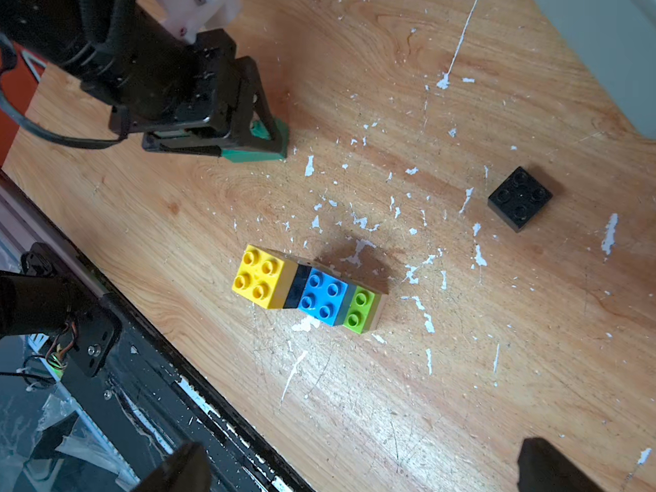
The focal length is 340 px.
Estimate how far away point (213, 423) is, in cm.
34.8
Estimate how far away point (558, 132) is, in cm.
26.3
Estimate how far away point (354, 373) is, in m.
0.30
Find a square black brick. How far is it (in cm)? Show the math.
Location: (520, 196)
Edges: (503, 183), (535, 214)
Apparent size = √((535 - 503)² + (214 - 183)²) = 45 px
Actual size ≈ 3.1 cm
Distance = focal length · actual size / apparent size = 340 · 3.1 / 45 = 23.4 cm
